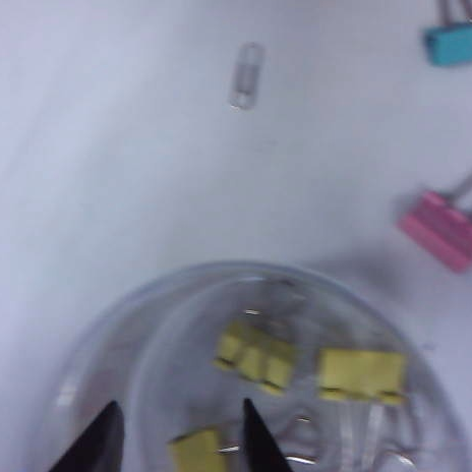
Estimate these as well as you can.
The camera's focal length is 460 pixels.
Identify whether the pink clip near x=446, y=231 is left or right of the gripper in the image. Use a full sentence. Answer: Aligning the TCP with the pink clip near x=446, y=231 requires a shift to the right.
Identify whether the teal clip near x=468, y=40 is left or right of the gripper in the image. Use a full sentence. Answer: Aligning the TCP with the teal clip near x=468, y=40 requires a shift to the right.
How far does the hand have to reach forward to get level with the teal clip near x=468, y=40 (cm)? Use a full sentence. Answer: The forward offset of the teal clip near x=468, y=40 from the gripper's fingertips along the gripper's axis is 10.9cm.
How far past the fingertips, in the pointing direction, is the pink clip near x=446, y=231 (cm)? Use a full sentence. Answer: Along the gripper's pointing direction, the pink clip near x=446, y=231 lies ahead of the fingertips by 7.0cm.
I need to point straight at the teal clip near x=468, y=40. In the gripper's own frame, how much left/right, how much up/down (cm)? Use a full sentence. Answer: The sideways and vertical offset from the gripper's axis to the teal clip near x=468, y=40 is 8.9cm to the right and 5.3cm up.
